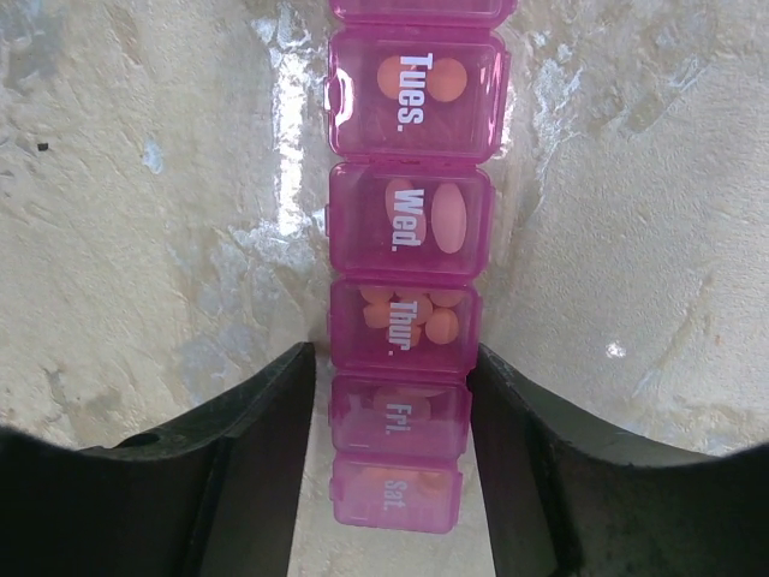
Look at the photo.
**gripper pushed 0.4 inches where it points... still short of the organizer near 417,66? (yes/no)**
Yes.

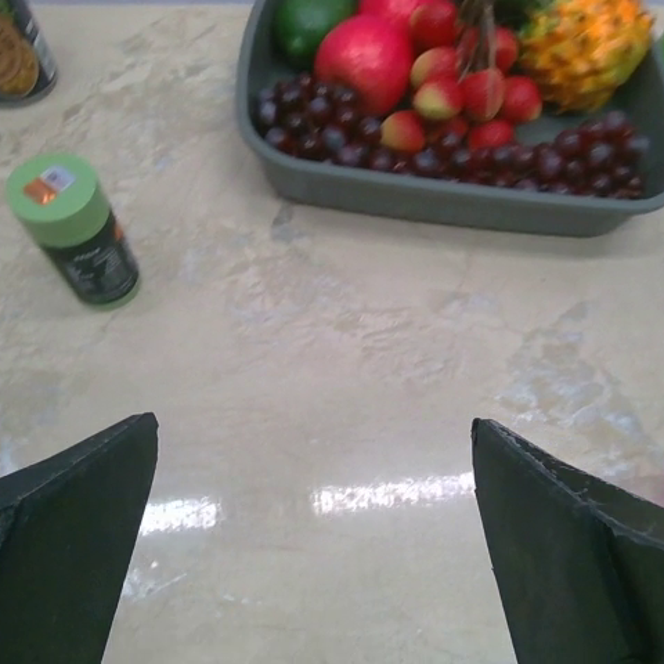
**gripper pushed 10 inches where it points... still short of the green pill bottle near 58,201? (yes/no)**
No.

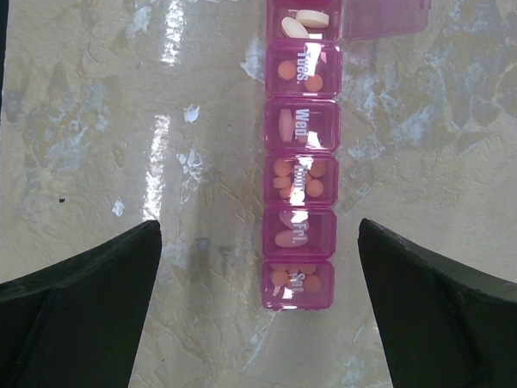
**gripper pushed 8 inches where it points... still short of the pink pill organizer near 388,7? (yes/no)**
No.

